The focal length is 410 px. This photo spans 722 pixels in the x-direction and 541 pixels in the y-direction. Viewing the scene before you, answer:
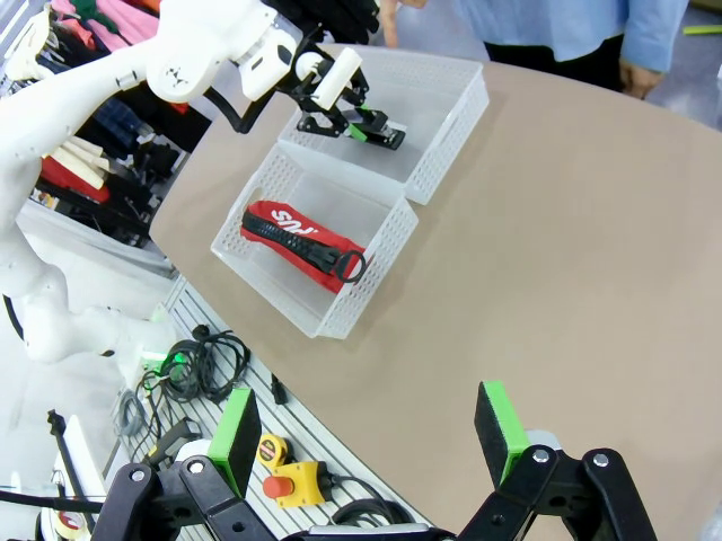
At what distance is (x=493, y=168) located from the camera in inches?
20.19

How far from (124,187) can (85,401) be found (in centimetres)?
121.2

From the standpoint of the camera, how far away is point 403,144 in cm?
60.6

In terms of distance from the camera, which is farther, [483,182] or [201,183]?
[201,183]

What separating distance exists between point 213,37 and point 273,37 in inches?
2.85

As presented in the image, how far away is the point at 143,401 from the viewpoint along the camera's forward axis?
0.947 meters

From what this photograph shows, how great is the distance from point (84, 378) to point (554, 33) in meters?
2.340

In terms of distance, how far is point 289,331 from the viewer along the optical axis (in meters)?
0.603

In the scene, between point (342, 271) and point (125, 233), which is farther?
point (125, 233)

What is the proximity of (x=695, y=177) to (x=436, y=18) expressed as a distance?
2.170 m

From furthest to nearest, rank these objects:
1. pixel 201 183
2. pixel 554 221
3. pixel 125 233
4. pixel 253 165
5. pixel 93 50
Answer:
pixel 125 233, pixel 93 50, pixel 201 183, pixel 253 165, pixel 554 221

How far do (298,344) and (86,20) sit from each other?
5.491 ft

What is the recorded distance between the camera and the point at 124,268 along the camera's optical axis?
189.4 cm

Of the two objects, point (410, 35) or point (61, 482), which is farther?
point (410, 35)

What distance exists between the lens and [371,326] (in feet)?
1.753

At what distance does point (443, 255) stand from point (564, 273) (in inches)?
6.07

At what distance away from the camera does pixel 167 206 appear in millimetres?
939

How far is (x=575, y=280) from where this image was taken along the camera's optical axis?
41.6cm

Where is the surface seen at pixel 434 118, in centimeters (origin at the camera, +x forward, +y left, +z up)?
(59.0, -11.2, 24.6)

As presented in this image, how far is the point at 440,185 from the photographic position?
1.799ft

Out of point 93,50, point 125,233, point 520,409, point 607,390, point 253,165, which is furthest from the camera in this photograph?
point 125,233

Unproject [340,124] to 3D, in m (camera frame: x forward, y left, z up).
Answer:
(0.565, 0.031, 0.224)

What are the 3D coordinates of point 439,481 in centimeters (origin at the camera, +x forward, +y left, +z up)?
(42.2, -8.9, -23.0)
